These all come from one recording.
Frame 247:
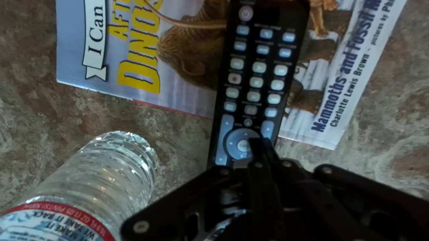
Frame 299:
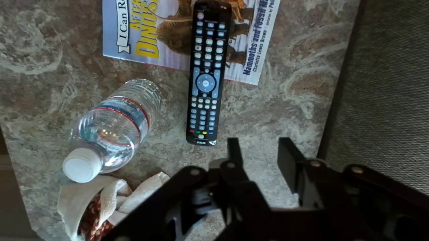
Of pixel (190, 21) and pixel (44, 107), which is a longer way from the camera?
Pixel (44, 107)
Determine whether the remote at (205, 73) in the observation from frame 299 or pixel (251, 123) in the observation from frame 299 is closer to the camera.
The remote at (205, 73) in the observation from frame 299
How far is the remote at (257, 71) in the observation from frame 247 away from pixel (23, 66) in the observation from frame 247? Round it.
7 inches
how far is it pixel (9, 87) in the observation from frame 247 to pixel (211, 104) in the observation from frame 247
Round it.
7 inches
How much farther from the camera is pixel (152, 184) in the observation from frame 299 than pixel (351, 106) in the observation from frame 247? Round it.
10 inches
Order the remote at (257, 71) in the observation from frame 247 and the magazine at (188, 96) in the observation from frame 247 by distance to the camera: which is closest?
The remote
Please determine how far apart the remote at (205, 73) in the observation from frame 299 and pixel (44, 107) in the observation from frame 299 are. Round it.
11 inches
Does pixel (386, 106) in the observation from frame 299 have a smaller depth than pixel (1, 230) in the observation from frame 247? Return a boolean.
False
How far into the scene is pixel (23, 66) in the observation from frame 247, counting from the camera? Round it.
8 inches
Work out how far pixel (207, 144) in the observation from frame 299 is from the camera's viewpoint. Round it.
15 inches
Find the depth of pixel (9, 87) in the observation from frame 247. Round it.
8 inches
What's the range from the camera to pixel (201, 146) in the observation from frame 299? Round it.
17 inches
